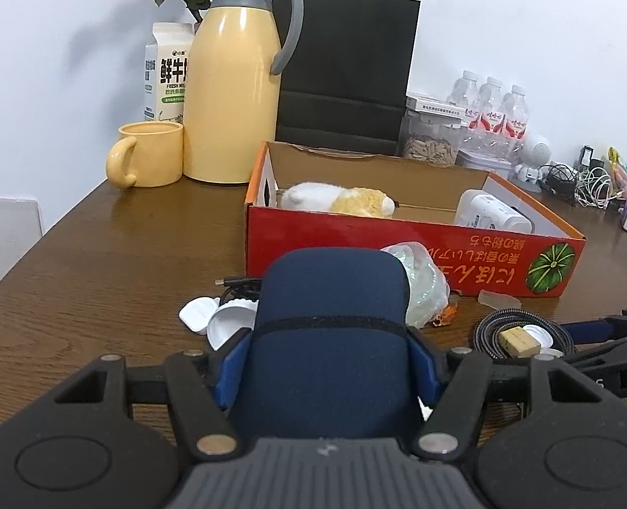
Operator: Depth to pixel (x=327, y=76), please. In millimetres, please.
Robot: It's 597 mm away.
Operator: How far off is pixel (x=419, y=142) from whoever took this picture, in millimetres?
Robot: It's 642 mm away.
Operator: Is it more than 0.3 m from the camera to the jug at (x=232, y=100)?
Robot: Yep
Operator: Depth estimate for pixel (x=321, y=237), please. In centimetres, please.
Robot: Close to 28.5 cm.
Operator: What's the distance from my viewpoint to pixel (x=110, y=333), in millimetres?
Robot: That's 236 mm.
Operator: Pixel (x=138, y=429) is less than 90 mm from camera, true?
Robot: Yep
